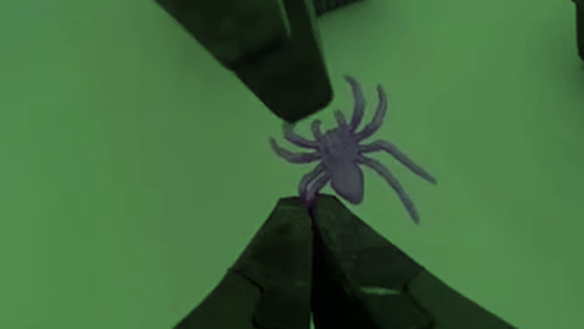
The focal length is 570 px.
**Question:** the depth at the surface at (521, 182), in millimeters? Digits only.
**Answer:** 339

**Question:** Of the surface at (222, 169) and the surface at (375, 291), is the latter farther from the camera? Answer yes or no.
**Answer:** no

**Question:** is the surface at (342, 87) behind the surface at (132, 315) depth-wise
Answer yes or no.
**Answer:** yes

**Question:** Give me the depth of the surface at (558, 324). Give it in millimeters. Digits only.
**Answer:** 292

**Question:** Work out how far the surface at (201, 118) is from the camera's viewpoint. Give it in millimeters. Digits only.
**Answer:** 394

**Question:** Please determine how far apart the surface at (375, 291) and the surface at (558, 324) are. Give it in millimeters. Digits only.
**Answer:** 259

